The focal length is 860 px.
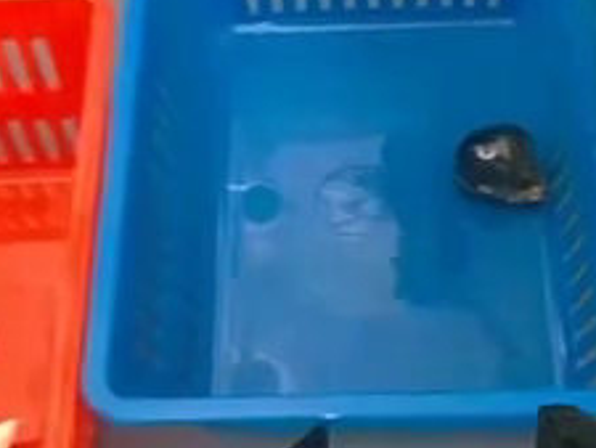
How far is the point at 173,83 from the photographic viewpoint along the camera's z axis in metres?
0.20

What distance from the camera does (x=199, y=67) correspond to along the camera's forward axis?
22.9cm

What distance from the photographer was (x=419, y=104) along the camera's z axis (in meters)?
0.24

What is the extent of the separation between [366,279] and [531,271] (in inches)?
1.65

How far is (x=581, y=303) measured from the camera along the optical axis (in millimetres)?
199

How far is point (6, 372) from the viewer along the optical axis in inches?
8.28

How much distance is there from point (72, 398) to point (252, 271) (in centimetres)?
8.0

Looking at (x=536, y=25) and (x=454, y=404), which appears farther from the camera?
(x=536, y=25)

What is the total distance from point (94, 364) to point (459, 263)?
0.10m

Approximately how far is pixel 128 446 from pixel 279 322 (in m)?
0.05

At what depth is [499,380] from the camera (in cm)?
20.3

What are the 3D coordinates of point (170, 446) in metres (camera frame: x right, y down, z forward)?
(-0.030, 0.053, 0.202)

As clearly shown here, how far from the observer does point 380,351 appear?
0.684 ft

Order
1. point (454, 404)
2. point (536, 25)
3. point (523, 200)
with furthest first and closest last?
point (536, 25) > point (523, 200) > point (454, 404)

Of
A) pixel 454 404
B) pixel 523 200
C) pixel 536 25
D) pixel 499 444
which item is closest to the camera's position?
pixel 454 404

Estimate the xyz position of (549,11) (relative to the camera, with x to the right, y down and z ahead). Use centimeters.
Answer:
(6.8, -5.7, 23.3)

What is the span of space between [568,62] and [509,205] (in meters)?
0.04

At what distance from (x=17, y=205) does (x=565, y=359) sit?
148 millimetres

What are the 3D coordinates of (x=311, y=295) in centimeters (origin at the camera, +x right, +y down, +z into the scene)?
(0.4, 1.8, 21.7)

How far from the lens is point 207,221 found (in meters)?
0.22

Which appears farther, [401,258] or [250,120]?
[250,120]

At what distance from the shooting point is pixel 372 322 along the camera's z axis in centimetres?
21.3

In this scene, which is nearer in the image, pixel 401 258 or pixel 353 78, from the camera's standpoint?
pixel 401 258
